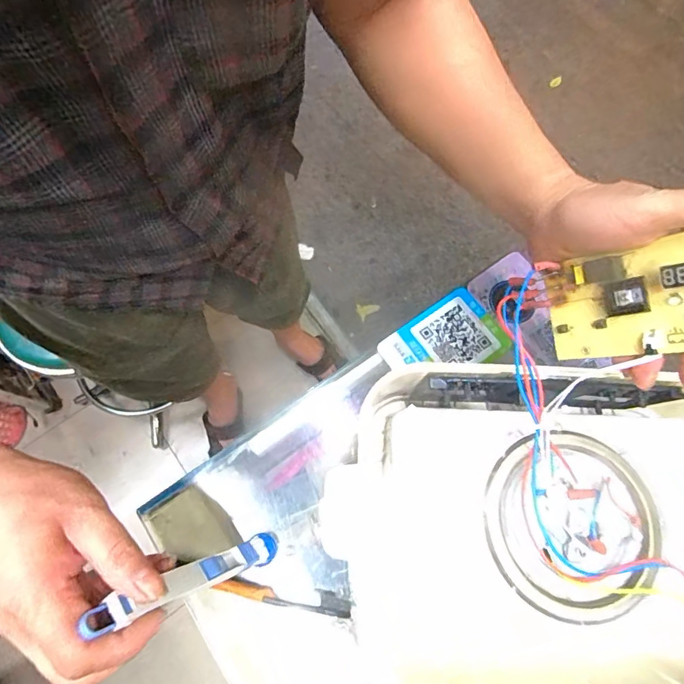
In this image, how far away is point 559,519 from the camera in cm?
35.7

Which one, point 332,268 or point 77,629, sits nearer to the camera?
point 77,629

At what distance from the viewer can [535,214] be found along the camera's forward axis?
0.340m

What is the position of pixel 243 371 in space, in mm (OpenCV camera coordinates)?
(-299, 89, 1396)

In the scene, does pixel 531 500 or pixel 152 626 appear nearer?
pixel 152 626

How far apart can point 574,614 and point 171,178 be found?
16.79 inches

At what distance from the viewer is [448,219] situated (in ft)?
5.668

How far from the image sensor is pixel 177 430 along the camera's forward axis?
1389mm

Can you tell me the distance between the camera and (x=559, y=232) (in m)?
0.323

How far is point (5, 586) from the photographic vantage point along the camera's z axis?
0.784 feet

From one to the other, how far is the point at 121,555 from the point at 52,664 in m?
0.055

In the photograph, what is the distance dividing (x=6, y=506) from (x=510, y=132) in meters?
0.417

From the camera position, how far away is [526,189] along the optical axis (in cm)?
34.4

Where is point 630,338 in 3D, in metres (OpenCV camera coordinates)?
(0.196, -0.003, 0.313)

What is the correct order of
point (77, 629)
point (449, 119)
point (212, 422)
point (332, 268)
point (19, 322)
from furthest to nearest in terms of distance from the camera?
1. point (332, 268)
2. point (212, 422)
3. point (19, 322)
4. point (449, 119)
5. point (77, 629)

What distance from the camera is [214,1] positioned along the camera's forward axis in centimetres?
23.6

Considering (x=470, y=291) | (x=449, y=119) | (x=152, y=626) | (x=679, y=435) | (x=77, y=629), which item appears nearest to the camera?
(x=77, y=629)

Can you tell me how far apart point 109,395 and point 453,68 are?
4.200 feet

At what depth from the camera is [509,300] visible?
0.371 m

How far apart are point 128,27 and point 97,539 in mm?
273

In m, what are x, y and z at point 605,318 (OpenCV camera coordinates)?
(0.184, -0.017, 0.323)

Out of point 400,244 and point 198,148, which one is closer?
point 198,148

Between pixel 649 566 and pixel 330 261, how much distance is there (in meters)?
1.437
